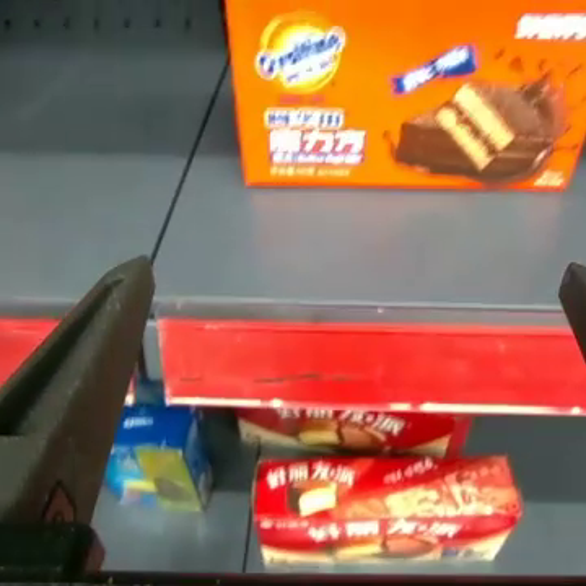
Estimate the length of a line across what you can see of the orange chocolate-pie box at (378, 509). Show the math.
Actual size ≈ 23.6 cm
Opposite edges: (254, 512), (521, 507)
Size in pixels = √((521 − 254)² + (512 − 507)²) = 267 px
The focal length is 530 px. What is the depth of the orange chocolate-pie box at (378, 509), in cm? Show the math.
Distance = focal length × actual size ÷ size in pixels = 530 × 23.6 ÷ 267 = 46.8 cm
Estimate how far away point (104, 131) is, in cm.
34.1
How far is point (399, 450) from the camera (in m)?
0.575
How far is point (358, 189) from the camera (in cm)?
29.1
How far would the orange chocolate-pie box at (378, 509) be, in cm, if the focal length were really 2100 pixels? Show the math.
Distance = focal length × actual size ÷ size in pixels = 2100 × 23.6 ÷ 267 = 185.6 cm
